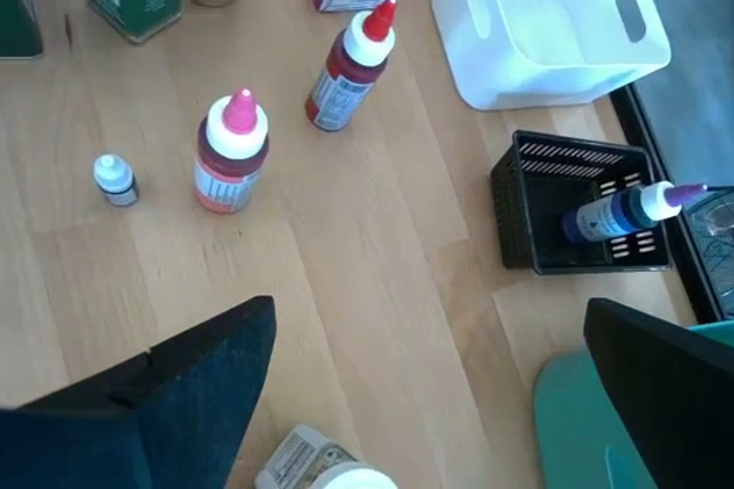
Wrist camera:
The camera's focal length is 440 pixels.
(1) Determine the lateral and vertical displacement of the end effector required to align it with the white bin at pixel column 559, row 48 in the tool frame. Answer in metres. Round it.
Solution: right by 0.16 metres and up by 0.08 metres
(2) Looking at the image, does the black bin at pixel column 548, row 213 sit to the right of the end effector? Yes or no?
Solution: yes
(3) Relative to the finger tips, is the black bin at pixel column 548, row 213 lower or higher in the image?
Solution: higher
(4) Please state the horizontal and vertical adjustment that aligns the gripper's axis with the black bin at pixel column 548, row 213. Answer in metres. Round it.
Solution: right by 0.13 metres and down by 0.06 metres
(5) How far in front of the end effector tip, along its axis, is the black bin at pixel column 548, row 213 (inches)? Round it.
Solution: 12 inches
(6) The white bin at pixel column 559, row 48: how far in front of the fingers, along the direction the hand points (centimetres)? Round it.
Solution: 41 centimetres
